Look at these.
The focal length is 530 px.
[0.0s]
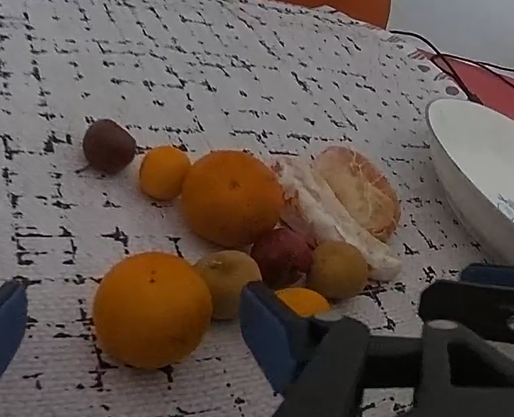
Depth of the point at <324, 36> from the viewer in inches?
19.8 inches

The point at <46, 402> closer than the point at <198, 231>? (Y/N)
Y

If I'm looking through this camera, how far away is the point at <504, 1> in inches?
38.5 inches

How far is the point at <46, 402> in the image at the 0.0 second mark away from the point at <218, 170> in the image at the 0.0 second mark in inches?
4.5 inches

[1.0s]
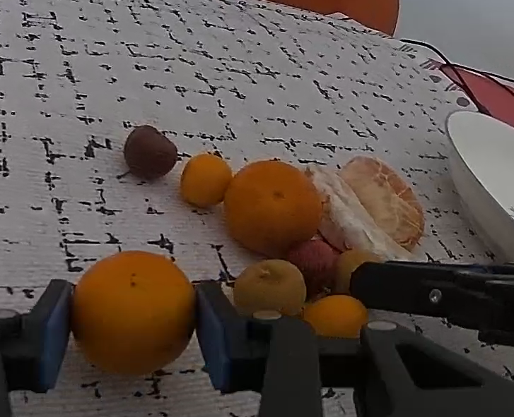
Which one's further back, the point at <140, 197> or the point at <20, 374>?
the point at <140, 197>

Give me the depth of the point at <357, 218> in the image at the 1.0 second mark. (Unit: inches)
9.9 inches

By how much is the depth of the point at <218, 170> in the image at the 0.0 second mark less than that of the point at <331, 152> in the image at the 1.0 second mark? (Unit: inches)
4.7 inches

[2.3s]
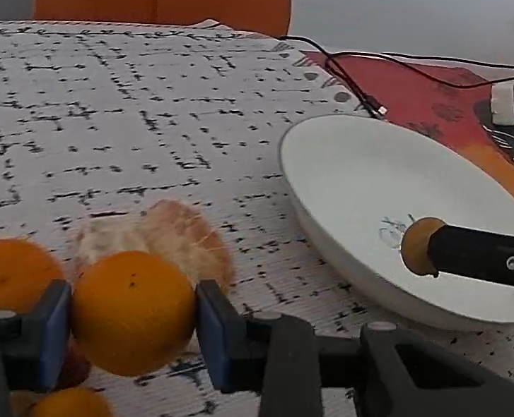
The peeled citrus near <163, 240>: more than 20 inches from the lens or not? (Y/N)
N

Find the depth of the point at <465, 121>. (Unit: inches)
24.9 inches

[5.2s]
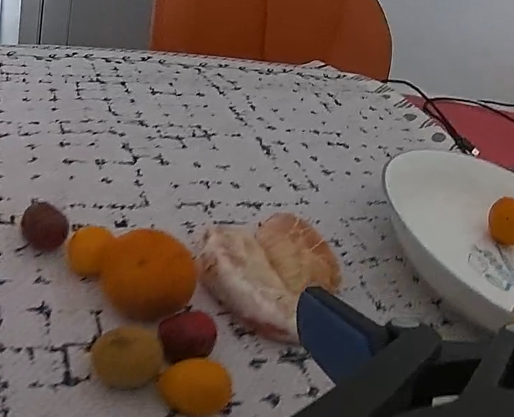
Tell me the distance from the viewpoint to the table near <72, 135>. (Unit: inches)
13.5 inches

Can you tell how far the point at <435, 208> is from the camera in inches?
14.8 inches

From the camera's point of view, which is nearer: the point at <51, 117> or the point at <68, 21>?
the point at <51, 117>

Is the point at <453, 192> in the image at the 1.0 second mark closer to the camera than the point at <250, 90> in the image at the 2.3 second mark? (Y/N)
Y

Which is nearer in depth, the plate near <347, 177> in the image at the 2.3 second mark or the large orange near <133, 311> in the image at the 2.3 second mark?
the large orange

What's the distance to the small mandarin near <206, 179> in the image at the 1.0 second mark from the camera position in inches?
9.2 inches

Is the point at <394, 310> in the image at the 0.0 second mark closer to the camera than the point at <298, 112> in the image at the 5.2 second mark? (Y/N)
Y

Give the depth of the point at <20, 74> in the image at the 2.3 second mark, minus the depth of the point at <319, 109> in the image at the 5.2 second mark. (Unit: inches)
-5.7 inches

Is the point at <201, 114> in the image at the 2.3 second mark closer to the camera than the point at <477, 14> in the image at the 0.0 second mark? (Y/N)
Y

